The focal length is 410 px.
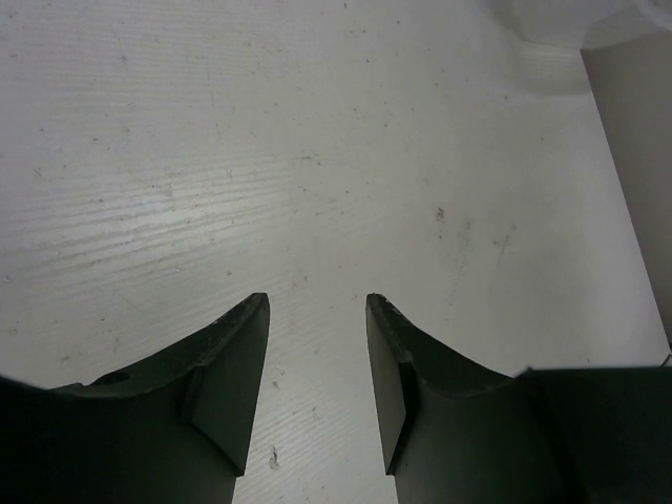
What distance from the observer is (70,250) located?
0.536 feet

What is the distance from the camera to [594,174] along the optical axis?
1.602 ft

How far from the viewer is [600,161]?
50.4 cm

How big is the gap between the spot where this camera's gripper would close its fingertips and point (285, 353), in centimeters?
7.3

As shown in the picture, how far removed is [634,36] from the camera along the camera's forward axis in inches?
17.73

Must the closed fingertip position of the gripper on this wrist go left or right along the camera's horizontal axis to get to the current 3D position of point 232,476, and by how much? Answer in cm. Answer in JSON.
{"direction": "left", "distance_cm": 1.9}

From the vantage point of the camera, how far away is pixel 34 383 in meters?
0.149

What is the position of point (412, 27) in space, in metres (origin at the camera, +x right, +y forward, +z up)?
(0.067, 0.322, 0.182)

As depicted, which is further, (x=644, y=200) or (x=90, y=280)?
(x=644, y=200)

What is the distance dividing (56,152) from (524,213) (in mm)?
361

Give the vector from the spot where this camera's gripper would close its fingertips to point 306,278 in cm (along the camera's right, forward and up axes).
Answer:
(-0.7, 7.7, 0.5)

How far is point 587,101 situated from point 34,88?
1.903 ft

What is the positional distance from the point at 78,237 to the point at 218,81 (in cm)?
10.8

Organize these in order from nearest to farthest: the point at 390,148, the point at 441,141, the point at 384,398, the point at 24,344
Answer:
the point at 384,398
the point at 24,344
the point at 390,148
the point at 441,141

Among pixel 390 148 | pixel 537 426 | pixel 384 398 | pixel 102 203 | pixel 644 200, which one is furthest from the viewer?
pixel 644 200

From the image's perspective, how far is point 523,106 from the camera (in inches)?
16.09

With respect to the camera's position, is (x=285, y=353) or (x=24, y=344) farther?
(x=285, y=353)

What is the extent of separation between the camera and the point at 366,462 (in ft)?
0.758

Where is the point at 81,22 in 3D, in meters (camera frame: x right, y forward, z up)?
(-0.110, 0.180, 0.104)

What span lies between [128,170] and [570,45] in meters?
0.529

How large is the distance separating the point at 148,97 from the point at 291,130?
7.8cm

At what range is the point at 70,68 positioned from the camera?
17.4cm

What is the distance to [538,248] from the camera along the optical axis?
38.1 centimetres

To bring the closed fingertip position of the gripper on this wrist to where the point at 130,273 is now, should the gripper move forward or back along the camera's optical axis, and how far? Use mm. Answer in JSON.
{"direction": "forward", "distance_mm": 26}

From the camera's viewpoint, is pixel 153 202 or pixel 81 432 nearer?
pixel 81 432

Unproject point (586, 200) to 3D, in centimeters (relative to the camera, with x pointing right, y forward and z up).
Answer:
(29.5, 46.3, 6.6)
